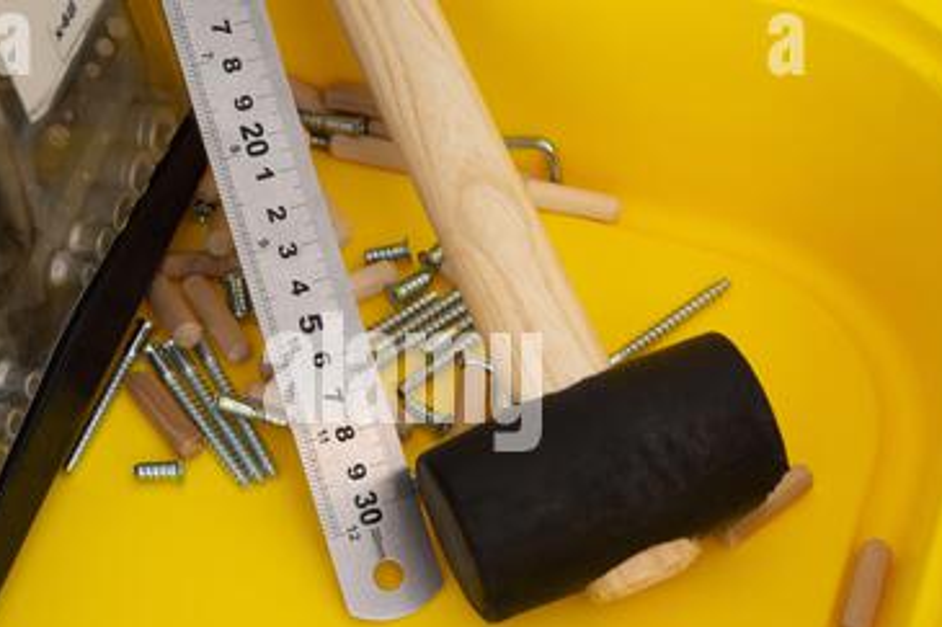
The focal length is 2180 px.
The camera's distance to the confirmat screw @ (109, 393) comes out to 57.5 cm.
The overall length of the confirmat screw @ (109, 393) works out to 4.5 cm.
